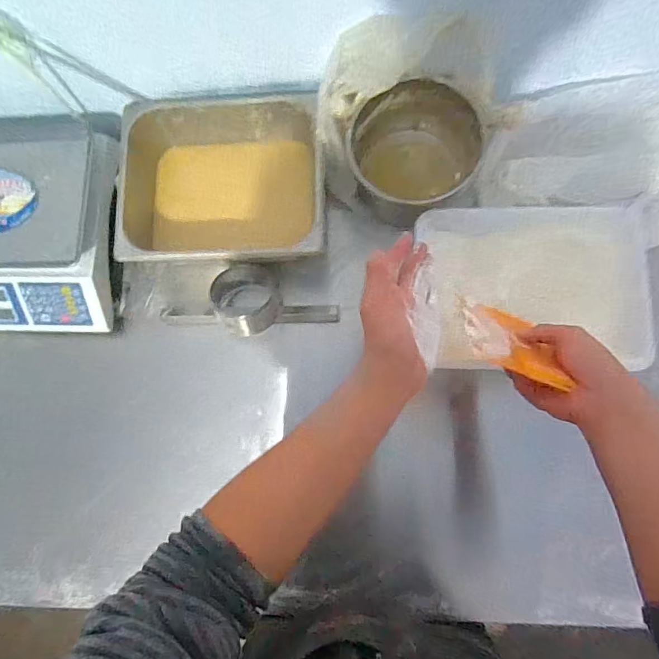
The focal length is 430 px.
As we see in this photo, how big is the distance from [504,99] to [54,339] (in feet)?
2.785

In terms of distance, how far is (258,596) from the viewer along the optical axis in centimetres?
34.2

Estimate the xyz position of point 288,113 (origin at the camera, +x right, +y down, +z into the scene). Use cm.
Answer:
(-7.1, -34.5, 71.1)

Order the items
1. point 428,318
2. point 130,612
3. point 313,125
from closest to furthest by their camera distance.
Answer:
point 130,612
point 428,318
point 313,125

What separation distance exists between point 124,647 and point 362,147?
743mm

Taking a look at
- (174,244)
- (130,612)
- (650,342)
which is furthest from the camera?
(174,244)

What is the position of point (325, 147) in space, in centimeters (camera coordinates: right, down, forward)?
(-1.0, -27.6, 67.5)

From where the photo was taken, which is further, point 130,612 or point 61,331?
point 61,331

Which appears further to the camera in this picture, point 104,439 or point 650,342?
point 104,439

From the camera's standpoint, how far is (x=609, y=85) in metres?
0.713

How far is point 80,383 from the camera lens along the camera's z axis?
0.734 metres

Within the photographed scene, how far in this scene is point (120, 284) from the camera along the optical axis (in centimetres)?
75.0

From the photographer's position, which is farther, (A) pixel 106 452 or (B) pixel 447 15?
(A) pixel 106 452

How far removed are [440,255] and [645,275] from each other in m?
0.277

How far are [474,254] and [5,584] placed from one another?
3.083 ft

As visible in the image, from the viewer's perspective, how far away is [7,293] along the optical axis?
0.673 metres

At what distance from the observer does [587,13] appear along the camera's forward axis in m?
0.662

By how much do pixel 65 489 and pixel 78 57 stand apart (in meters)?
0.696

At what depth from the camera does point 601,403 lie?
0.417 m

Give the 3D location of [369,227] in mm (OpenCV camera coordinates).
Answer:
(65, -171, 748)

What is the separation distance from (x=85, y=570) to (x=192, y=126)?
2.496ft

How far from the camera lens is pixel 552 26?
0.665 metres

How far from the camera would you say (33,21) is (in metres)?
0.592
